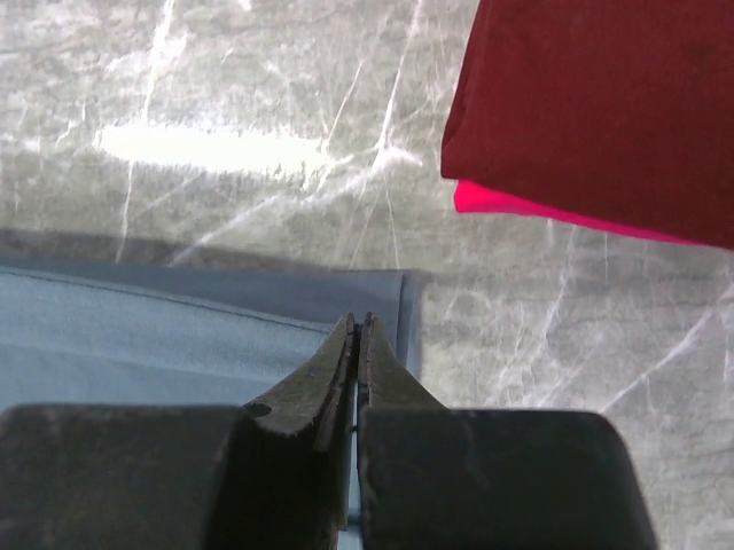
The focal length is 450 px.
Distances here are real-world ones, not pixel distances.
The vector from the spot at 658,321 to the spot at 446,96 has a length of 6 in.
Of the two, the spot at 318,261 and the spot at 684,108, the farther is the spot at 318,261.
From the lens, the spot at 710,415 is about 9 in away.
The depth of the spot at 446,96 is 8 in.
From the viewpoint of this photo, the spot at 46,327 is 9 in away.
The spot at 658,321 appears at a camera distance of 8 in.
